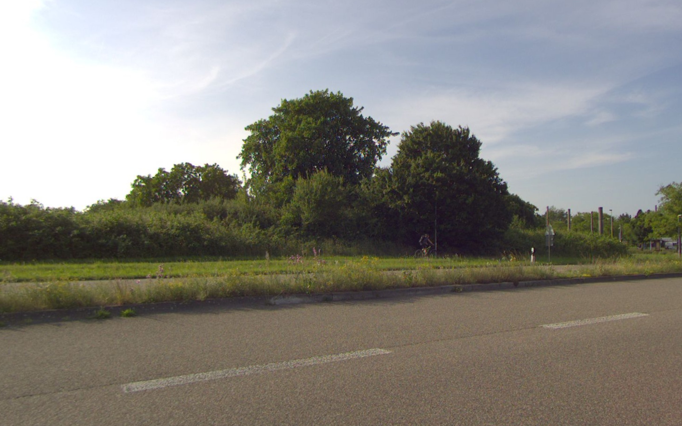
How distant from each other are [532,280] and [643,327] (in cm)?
577

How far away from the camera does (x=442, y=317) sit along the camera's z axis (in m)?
7.41

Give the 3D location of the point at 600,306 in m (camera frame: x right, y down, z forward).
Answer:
(4.96, 1.71, 8.76)

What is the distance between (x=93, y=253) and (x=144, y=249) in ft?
8.03

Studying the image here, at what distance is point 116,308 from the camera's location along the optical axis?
752 cm

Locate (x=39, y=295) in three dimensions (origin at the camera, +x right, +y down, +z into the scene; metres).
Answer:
(-4.84, 1.27, 7.39)

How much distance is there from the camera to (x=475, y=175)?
33978 millimetres

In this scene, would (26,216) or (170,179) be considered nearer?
(26,216)

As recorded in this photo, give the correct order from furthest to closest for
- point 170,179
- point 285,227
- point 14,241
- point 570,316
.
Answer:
point 170,179, point 285,227, point 14,241, point 570,316

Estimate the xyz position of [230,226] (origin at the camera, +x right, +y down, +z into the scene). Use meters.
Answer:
(-7.14, 0.86, 29.94)

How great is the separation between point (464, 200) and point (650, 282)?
21.3 meters

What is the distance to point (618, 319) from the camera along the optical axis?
7574 millimetres

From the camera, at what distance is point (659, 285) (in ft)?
40.6

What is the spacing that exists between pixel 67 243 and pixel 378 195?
2181cm

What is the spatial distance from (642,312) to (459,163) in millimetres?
27257

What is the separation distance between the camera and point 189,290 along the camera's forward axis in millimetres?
8599

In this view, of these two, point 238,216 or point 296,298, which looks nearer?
point 296,298

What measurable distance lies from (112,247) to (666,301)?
2414 centimetres

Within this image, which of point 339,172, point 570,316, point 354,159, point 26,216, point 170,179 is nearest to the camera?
point 570,316

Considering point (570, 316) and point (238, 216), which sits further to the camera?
point (238, 216)

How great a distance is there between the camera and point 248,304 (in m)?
8.46

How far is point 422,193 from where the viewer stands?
1388 inches

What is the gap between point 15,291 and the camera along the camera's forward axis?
7451 millimetres
